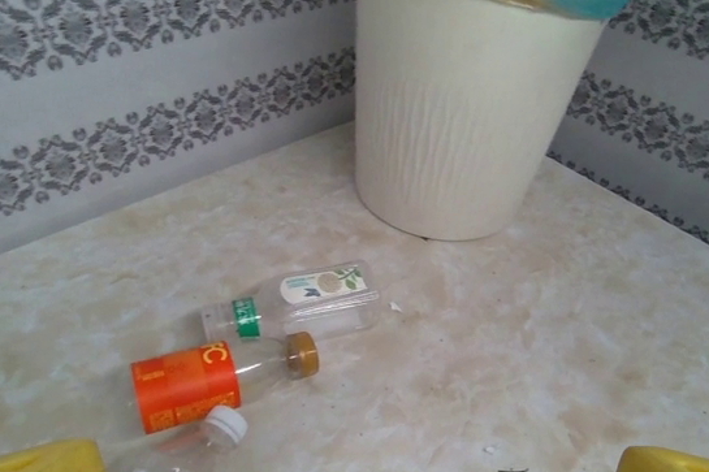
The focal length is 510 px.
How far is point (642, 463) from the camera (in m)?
0.086
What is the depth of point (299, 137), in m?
0.773
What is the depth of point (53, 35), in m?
0.482
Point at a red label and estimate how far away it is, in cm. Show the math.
Pixel: (180, 385)
Edges: (137, 399), (235, 374)
Span in the image = √((235 - 137)² + (399 - 374)²) = 101 px
True span ≈ 7.4 cm
Distance = focal length × true span / span in the image = 510 × 7.4 / 101 = 37.4 cm
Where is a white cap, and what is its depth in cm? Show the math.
Pixel: (224, 418)
Edges: (211, 409), (245, 433)
Span in the image = √((245 - 211)² + (433 - 409)²) = 42 px
True span ≈ 3.2 cm
Distance = focal length × true span / span in the image = 510 × 3.2 / 42 = 38.9 cm
